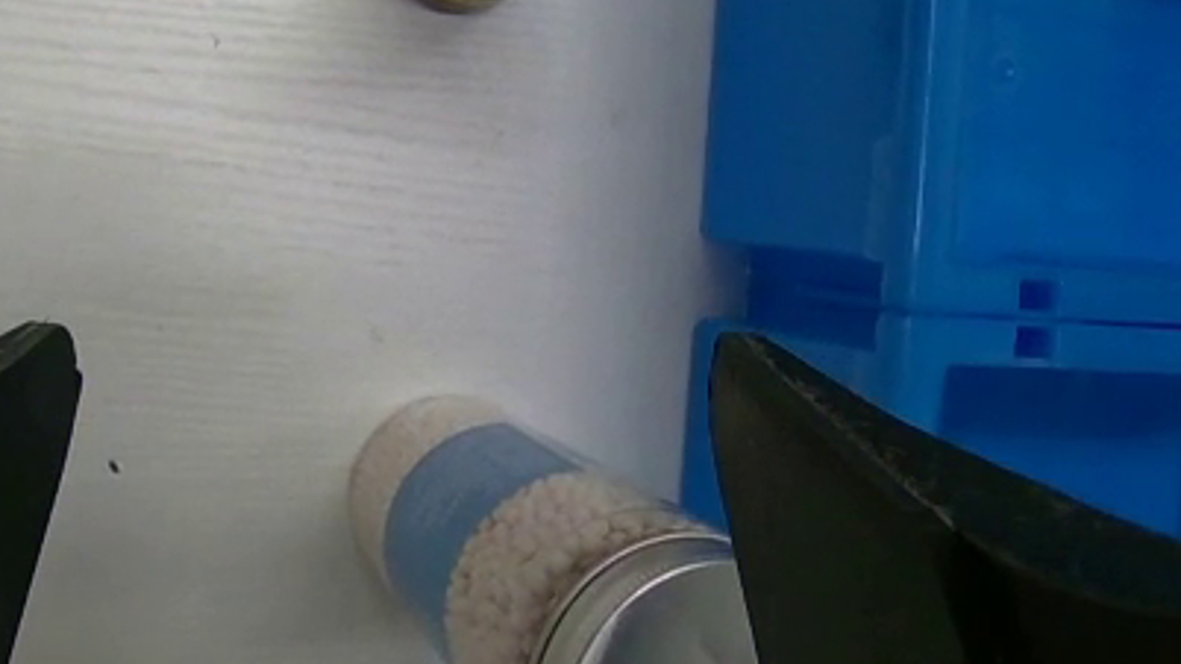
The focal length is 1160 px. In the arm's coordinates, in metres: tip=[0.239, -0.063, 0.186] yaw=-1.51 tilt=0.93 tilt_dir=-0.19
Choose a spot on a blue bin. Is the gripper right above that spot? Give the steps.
Blue bin: at (1053, 16)
Spot straight below the gripper: (204, 290)
Gap right in the picture ≈ 0.286 m
Gap up in the picture ≈ 0.092 m
Picture right, in the arm's axes = (cos(yaw), sin(yaw)) = (cos(-1.51), sin(-1.51)) = (0.061, -0.998)
Picture up, in the arm's axes = (-sin(yaw), cos(yaw)) = (0.998, 0.061)
Move = gap right · picture right + gap up · picture up = 0.286 · (0.061, -0.998) + 0.092 · (0.998, 0.061) = (0.109, -0.280) m
New position = tip + move = (0.239, -0.063) + (0.109, -0.280) = (0.348, -0.343) m
Distance to move = √(0.109² + (-0.280)²) = 0.300 m
Lined up (within 0.02 m)? 0.300 ≥ 0.02, so no
